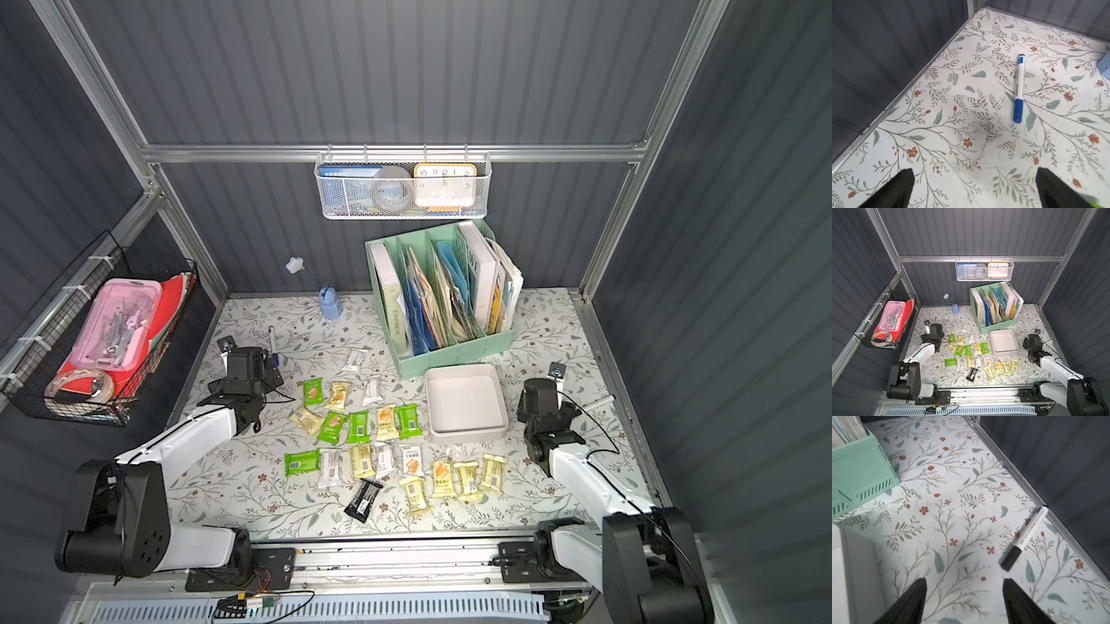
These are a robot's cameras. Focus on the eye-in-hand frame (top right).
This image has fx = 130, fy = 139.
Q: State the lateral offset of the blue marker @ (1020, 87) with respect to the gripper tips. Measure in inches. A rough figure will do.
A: Roughly 3 in right for the blue marker @ (1020, 87).
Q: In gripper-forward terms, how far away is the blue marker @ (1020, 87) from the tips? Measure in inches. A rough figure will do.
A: Close to 6 in.
